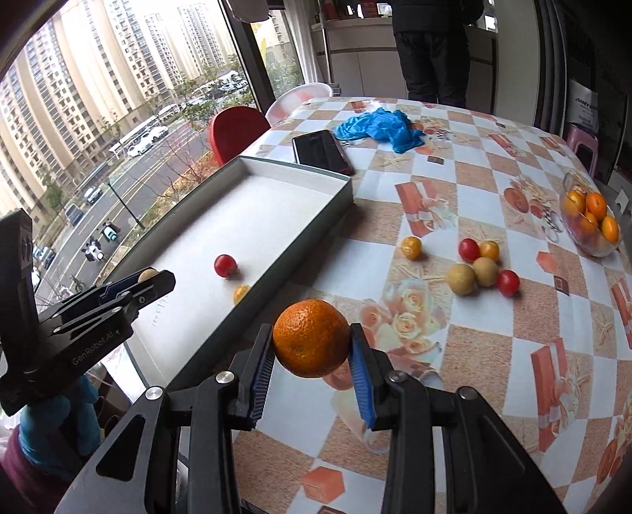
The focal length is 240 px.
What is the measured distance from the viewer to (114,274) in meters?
0.255

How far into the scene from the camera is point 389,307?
193 mm

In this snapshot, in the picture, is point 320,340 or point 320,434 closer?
point 320,340

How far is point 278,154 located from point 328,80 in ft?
4.470

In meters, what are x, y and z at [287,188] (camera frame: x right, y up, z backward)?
(-0.030, 0.111, -0.316)

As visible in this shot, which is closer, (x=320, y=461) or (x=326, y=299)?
(x=320, y=461)

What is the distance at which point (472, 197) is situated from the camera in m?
0.243

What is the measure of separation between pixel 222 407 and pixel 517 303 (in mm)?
237

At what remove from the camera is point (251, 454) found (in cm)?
14.2

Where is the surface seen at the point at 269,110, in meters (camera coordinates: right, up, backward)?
(-0.222, 0.872, -1.108)

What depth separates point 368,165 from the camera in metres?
0.317

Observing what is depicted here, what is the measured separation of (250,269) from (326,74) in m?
1.616

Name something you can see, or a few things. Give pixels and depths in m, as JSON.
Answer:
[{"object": "phone", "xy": [322, 152], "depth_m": 0.349}, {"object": "tray", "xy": [277, 206], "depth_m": 0.297}, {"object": "blue crumpled glove", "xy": [379, 127], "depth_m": 0.341}]

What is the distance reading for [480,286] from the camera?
18.1 centimetres

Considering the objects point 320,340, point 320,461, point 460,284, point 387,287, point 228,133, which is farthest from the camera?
point 228,133

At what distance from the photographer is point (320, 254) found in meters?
0.242

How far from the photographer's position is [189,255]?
0.278 metres

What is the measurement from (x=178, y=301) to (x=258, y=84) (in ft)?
4.391
